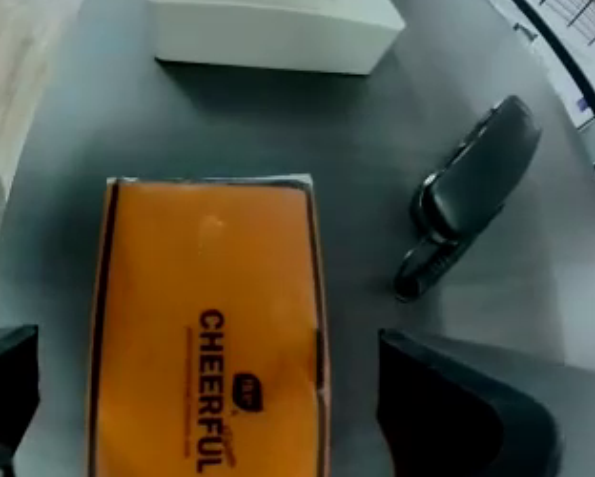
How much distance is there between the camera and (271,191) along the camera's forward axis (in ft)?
0.405

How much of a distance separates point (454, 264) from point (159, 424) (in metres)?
0.210

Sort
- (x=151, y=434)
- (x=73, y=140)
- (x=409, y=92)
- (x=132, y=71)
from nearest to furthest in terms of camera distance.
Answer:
(x=151, y=434)
(x=73, y=140)
(x=132, y=71)
(x=409, y=92)

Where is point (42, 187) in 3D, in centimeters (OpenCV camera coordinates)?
(-16.5, -3.0, 13.9)

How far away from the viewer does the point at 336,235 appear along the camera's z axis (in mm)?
203

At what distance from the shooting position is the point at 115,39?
18.7 centimetres

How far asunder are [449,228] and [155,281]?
7.27 inches

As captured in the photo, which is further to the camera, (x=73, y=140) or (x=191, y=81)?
(x=191, y=81)

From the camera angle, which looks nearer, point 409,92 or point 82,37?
point 82,37

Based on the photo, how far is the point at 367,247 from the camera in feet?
0.685

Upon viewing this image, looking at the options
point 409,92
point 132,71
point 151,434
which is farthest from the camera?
point 409,92

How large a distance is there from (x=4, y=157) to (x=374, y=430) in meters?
1.354

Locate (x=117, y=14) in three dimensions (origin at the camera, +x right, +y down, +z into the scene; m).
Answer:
(-0.164, -0.225, 0.196)

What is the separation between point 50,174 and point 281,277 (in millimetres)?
169

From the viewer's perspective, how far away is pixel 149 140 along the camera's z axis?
17.5 centimetres

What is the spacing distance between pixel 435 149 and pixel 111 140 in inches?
10.88

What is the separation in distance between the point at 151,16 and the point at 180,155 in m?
0.110

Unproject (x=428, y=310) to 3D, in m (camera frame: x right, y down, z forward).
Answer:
(0.094, 0.051, 0.212)

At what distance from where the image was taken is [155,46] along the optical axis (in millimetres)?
180

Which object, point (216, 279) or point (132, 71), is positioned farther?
point (132, 71)

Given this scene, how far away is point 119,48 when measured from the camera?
0.610ft

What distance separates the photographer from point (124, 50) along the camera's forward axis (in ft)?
0.615

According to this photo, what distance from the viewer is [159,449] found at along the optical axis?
96mm
